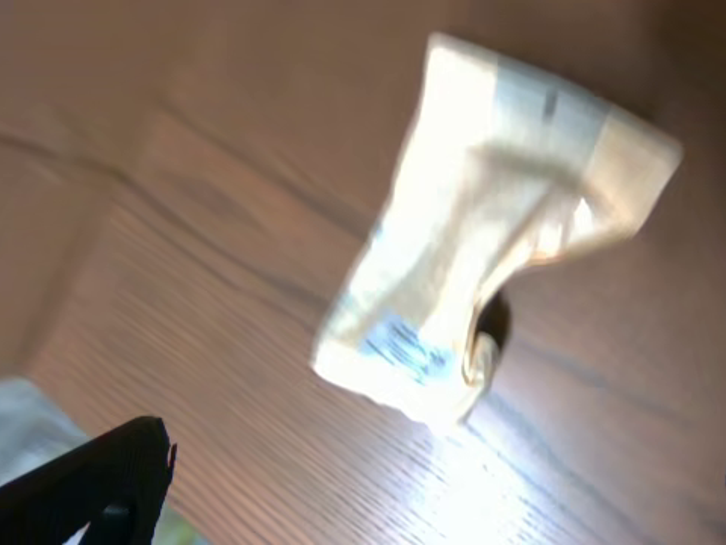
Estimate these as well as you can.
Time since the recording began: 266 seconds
Can you tell how far the crumpled cream pouch at pixel [492, 241] is from the camera (cm)? A rough figure will do.
Answer:
27
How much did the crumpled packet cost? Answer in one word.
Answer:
Unknown
Estimate depth: point [115, 470]. [cm] A rough figure will do.
Answer:
8
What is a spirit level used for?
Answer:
Checking whether a surface is level
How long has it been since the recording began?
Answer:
It has been 266 seconds since the recording began.
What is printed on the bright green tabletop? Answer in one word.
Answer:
Brown
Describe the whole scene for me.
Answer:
A crumpled, shiny, pale packet lies on a brown wood-grain surface, with a bright glare beside it. A dark gripper part reaches in at the lower left corner, near something pale and blurry. The picture is quite blurred, so the print on the packet can't be read.
